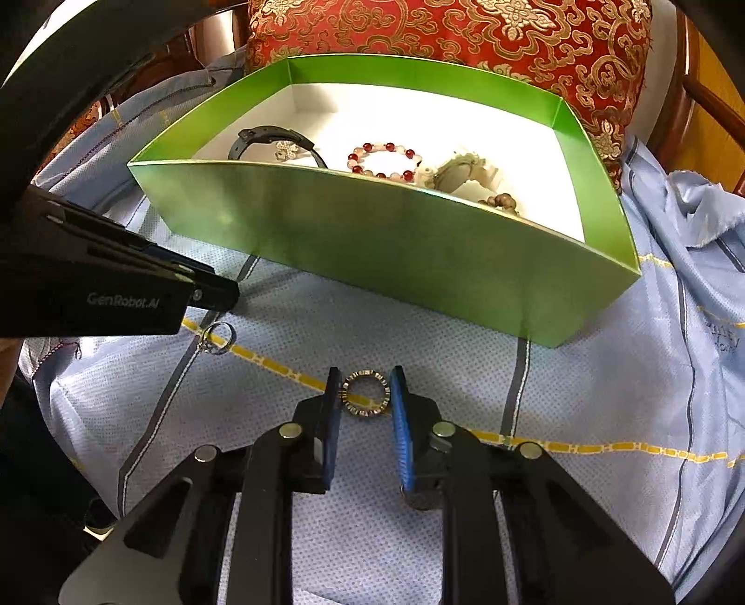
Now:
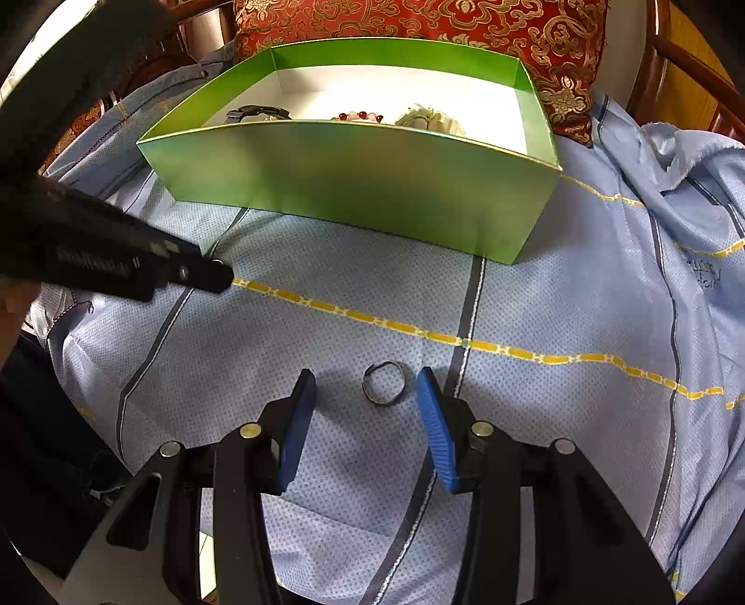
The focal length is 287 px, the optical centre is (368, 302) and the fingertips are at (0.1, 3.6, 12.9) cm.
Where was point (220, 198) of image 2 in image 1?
[224, 240]
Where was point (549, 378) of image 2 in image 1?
[581, 468]
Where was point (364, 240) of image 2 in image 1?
[393, 314]
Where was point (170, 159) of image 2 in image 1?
[166, 187]
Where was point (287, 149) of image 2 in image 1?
[307, 200]
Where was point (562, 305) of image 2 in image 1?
[600, 391]
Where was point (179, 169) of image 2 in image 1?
[177, 199]
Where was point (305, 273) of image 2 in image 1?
[331, 355]
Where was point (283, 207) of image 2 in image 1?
[299, 262]
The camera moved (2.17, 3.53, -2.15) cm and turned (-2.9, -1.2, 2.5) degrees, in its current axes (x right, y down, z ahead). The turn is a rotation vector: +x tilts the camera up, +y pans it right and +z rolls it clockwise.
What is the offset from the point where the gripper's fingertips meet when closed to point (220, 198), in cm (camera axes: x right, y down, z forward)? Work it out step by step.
Match in image 1: (224, 240)
Lens distortion: too large to triangulate
Estimated depth ≈ 18.0 cm
Right of the camera ≈ -10.8 cm
Down from the camera ≈ -7.7 cm
From the fingertips = (right, down, depth) − fingertips = (-10.8, -7.7, 18.0) − (0.1, 3.6, 12.9) = (-10.9, -11.3, 5.1) cm
Between the fingers? no
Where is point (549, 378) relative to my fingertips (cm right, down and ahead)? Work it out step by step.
Match in image 1: (581, 468)
Lens distortion: too large to triangulate
Estimated depth ≈ 11.7 cm
Right of the camera ≈ 8.9 cm
Down from the camera ≈ 3.7 cm
From the fingertips = (right, down, depth) − fingertips = (8.9, 3.7, 11.7) − (0.1, 3.6, 12.9) = (8.8, 0.1, -1.2) cm
Between the fingers? no
